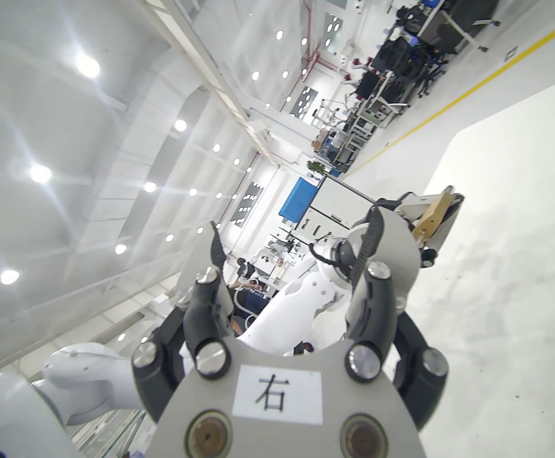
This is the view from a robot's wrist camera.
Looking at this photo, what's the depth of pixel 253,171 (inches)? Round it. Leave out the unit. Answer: 246
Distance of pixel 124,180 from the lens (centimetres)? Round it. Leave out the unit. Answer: 318
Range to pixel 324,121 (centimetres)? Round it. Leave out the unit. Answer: 563
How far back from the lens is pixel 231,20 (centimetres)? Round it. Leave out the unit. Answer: 323
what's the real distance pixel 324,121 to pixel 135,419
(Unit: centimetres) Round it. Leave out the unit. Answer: 770
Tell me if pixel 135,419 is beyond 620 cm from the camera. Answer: nope
